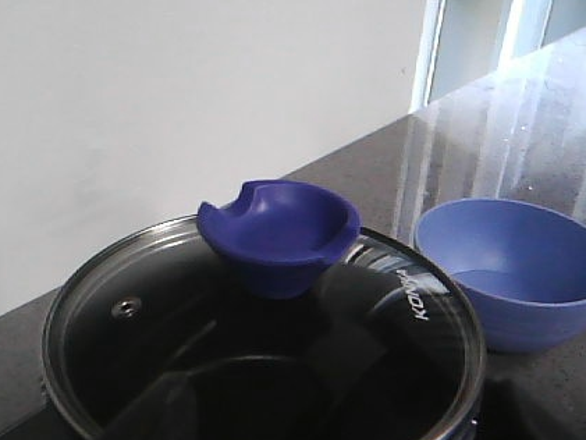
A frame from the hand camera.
[request] What's the depth of the spot at column 473, row 11 in this frame? No need to be exact.
[reply] 166 cm
[request] I wonder if the spot at column 281, row 251 is further away from the camera than the spot at column 539, row 64. Write 1 for yes and 0 for no.
[reply] 0
[request] Could you estimate how far the spot at column 267, row 435 is from the camera? No need to be exact.
[reply] 22 cm
[request] Is it the spot at column 113, row 295 or the spot at column 215, row 385 that's farther from the camera?
[reply] The spot at column 113, row 295
[request] What distance is the spot at column 148, row 98 from the camera at? No need to be exact.
[reply] 53 cm
[request] how far the spot at column 539, row 64 from the spot at column 215, row 385
No need to be exact.
[reply] 102 cm
[request] how far is the spot at column 267, row 435 from the spot at column 113, row 295 in real life
No need to be exact.
[reply] 9 cm
[request] Now find how far the spot at column 473, row 11 is from the spot at column 148, row 98. No need to be exact.
[reply] 132 cm
